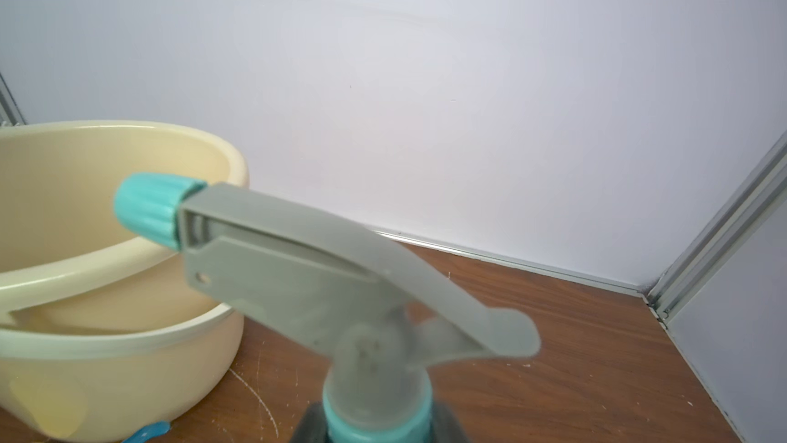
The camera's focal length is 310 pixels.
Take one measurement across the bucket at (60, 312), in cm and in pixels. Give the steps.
Actual size ≈ 24.5 cm
Edges: (80, 122), (80, 441)
Apparent size = 441 - 122 = 319 px
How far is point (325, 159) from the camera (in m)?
0.500
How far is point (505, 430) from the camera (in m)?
0.298
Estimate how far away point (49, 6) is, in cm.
46.7
